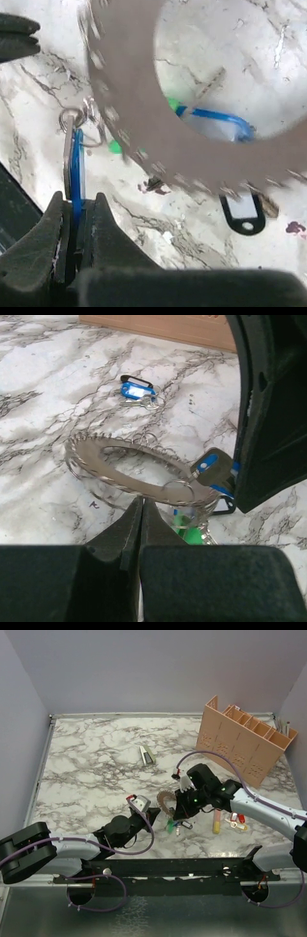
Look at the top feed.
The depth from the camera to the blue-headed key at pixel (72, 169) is 13 cm.
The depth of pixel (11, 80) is 26 cm.
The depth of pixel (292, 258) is 23 cm.
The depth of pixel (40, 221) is 10 cm.
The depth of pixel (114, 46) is 14 cm.
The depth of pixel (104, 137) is 25 cm.
